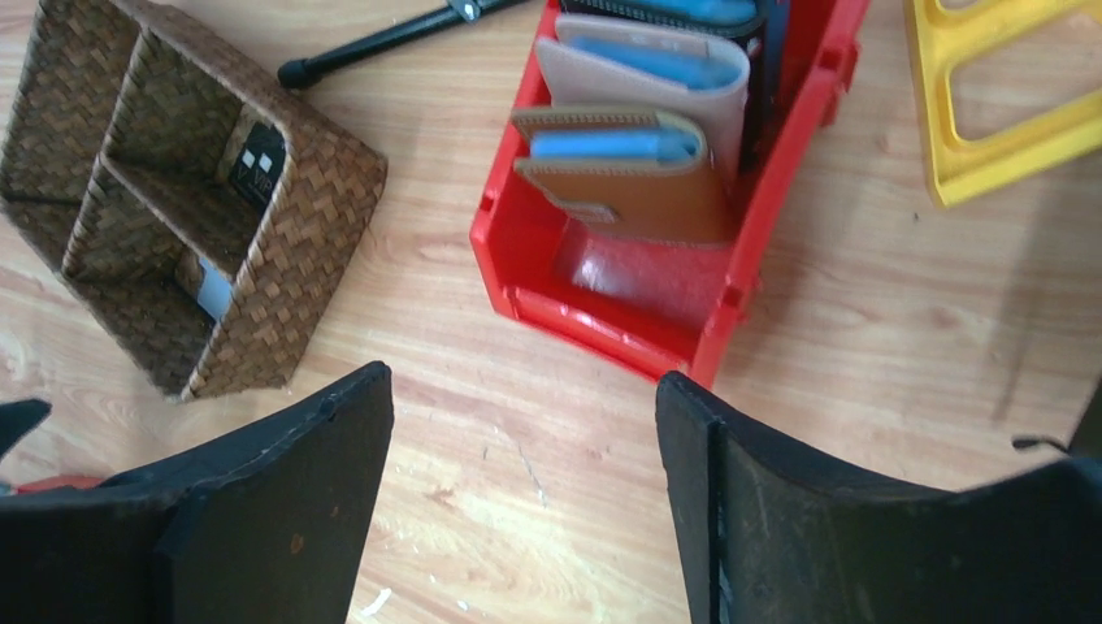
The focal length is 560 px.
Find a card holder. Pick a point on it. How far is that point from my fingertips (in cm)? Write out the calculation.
Where the fingertips would meet: pixel (523, 376), depth ~ 14.9 cm
Card holder: pixel (641, 198), depth ~ 22.2 cm
Forward = object depth - fingertip depth = 22.2 - 14.9 = 7.3 cm
Right of the fingertips ~ 4.4 cm
Down from the fingertips ~ -6.2 cm
Distance = sqrt(forward**2 + right**2 + down**2) = sqrt(7.3**2 + 4.4**2 + (-6.2)**2) = 10.5 cm
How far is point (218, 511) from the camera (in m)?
0.07
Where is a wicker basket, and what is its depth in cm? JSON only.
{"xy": [143, 98], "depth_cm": 35.6}
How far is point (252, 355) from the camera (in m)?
0.36
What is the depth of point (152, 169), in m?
0.39
